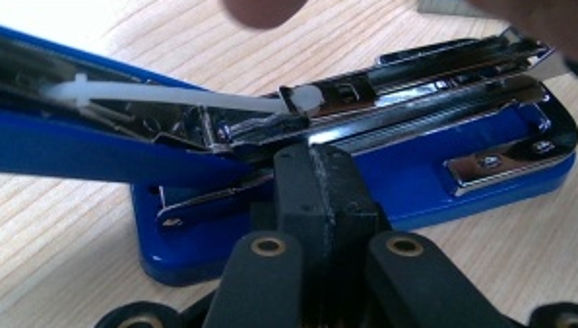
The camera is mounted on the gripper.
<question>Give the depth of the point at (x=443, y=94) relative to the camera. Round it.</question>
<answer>That's 11 cm.</answer>
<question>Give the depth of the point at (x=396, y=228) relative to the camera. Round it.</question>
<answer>That's 12 cm.</answer>
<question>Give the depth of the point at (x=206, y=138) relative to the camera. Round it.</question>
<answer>That's 10 cm.</answer>
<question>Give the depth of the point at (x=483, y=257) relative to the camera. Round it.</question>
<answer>That's 12 cm.</answer>
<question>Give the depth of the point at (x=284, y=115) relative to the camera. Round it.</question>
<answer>That's 10 cm.</answer>
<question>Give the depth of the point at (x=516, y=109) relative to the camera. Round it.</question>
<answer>That's 13 cm.</answer>
